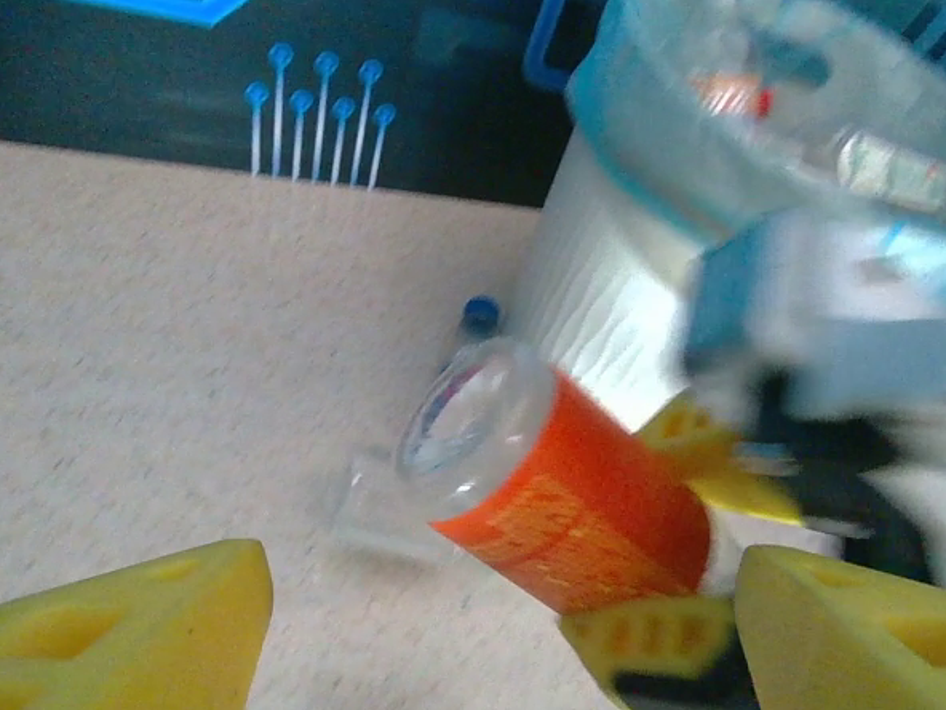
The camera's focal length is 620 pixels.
(1) Suppose a depth-based mist overlay is applied to the picture. Which of the blue-capped bottle at pixel (473, 320) or the orange bottle at pixel (580, 509) would be hidden less by the mist? Return JSON.
Solution: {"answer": "the orange bottle"}
(2) Cutting away the image from the top down, is the orange bottle at pixel (580, 509) gone before the blue-capped bottle at pixel (473, 320)? Return JSON.
Solution: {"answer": "no"}
